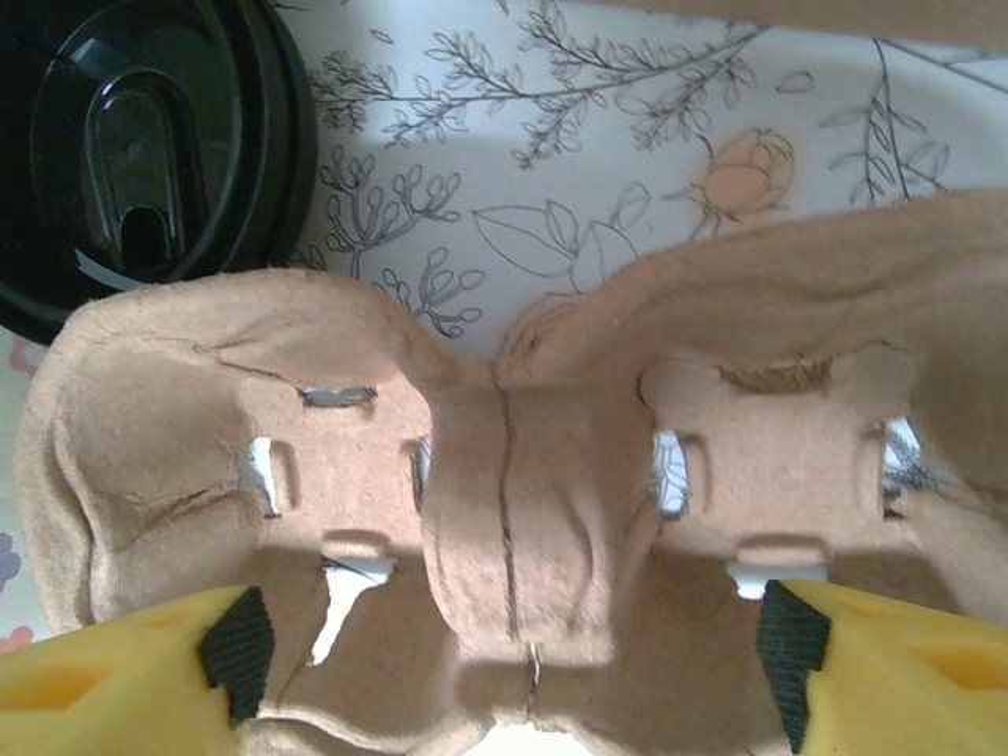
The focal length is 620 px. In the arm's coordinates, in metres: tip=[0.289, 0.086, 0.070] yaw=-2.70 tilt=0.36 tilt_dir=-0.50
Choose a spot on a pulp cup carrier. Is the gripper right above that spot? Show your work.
Pulp cup carrier: pixel (504, 457)
Going straight down, the gripper lands at: (534, 565)
Error right in the picture ≈ -0.005 m
Error up in the picture ≈ 0.019 m
Picture right, in the arm's axes = (cos(yaw), sin(yaw)) = (cos(-2.70), sin(-2.70)) = (-0.904, -0.427)
Picture up, in the arm's axes = (-sin(yaw), cos(yaw)) = (0.427, -0.904)
Move = error right × picture right + error up × picture up = -0.005 × (-0.904, -0.427) + 0.019 × (0.427, -0.904) = (0.013, -0.015) m
Goal = tip + move = (0.289, 0.086) + (0.013, -0.015) = (0.302, 0.071) m
Distance to move = √(0.013² + (-0.015)²) = 0.01985 m
Lined up (within 0.02 m)? 0.01985 < 0.02, so yes
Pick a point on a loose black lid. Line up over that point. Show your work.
Loose black lid: pixel (144, 144)
Going straight down, the gripper lands at: (534, 565)
Error right in the picture ≈ -0.093 m
Error up in the picture ≈ 0.083 m
Picture right, in the arm's axes = (cos(yaw), sin(yaw)) = (cos(-2.70), sin(-2.70)) = (-0.904, -0.427)
Picture up, in the arm's axes = (-sin(yaw), cos(yaw)) = (0.427, -0.904)
Move = error right × picture right + error up × picture up = -0.093 × (-0.904, -0.427) + 0.083 × (0.427, -0.904) = (0.120, -0.035) m
Goal = tip + move = (0.289, 0.086) + (0.120, -0.035) = (0.409, 0.051) m
Distance to move = √(0.120² + (-0.035)²) = 0.125 m
Lined up to begin with (within 0.02 m)? 0.125 ≥ 0.02, so no
